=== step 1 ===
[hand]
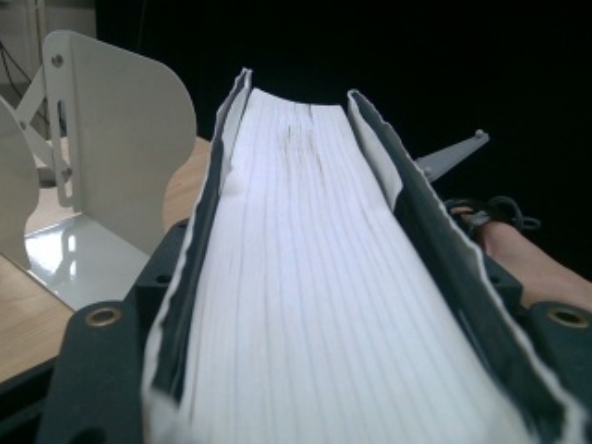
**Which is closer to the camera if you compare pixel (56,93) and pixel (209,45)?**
pixel (56,93)

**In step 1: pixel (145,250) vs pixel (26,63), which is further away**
pixel (26,63)

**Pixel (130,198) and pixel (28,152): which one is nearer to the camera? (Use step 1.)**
pixel (28,152)

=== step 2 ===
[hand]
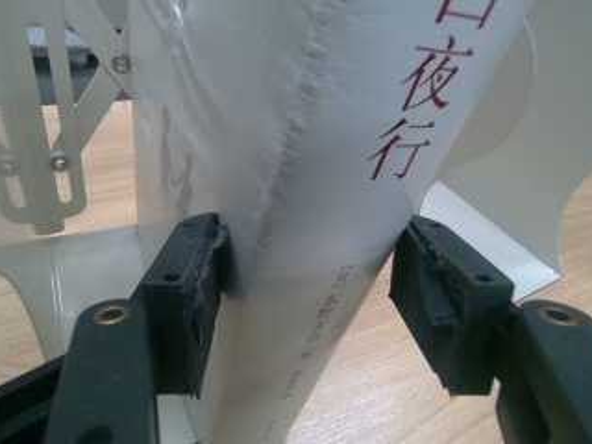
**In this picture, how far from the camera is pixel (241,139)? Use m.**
0.08 m

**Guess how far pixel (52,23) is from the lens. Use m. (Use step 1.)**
1.30 m

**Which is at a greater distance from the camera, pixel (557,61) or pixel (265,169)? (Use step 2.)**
pixel (557,61)

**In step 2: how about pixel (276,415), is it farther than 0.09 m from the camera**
yep

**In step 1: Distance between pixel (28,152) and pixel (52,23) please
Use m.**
1.43 m

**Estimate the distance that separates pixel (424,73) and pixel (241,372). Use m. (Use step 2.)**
0.08 m

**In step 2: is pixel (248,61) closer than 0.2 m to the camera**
yep

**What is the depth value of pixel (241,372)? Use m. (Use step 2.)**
0.10 m

